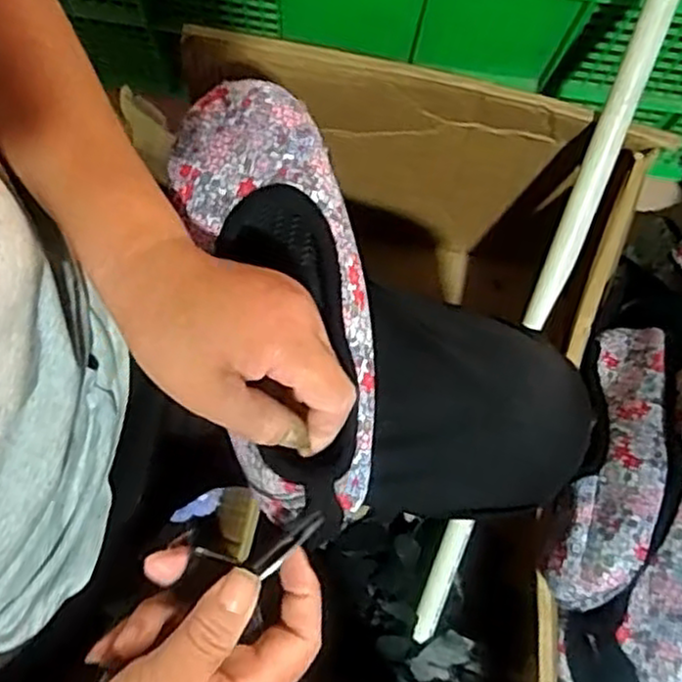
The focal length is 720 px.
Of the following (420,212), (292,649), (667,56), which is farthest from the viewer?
(420,212)

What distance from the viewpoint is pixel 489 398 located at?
1.345 ft

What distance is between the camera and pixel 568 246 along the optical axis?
0.659 m

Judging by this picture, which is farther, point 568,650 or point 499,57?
point 499,57

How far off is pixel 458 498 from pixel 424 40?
1.608ft

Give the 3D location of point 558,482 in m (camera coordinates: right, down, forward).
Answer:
(0.129, 0.084, 0.441)

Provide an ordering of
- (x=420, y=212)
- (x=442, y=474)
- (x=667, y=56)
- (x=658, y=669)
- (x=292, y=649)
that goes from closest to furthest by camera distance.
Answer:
(x=292, y=649) < (x=442, y=474) < (x=658, y=669) < (x=667, y=56) < (x=420, y=212)

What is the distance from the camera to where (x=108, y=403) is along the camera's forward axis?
41.9 cm

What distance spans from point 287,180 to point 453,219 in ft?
1.525

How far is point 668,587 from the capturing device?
51.4 centimetres

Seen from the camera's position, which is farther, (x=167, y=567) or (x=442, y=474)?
(x=442, y=474)

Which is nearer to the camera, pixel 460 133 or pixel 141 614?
pixel 141 614

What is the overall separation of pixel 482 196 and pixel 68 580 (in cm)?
55.2

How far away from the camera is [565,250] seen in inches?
26.00

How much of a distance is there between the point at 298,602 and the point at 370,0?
0.578 m

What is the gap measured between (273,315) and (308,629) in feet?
0.468

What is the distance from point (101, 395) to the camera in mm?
419

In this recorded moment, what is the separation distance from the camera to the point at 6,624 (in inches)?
15.41

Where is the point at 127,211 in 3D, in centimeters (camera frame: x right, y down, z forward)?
(-10.2, -6.2, 33.7)

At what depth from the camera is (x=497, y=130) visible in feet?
2.209

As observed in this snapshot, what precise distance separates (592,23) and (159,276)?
1.812 feet

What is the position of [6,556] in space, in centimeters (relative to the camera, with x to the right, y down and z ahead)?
(-16.8, 10.8, 35.4)

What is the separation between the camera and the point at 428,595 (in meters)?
0.762
